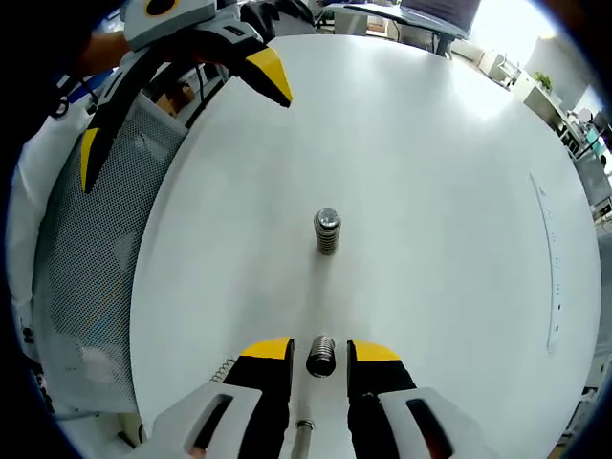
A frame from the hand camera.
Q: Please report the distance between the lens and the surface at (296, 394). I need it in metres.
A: 0.13 m
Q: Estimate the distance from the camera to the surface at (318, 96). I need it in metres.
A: 0.23 m
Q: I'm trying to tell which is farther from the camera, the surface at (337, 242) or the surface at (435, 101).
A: The surface at (435, 101)
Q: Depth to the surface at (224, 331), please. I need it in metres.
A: 0.15 m
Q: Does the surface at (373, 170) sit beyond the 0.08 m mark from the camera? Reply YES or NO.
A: YES
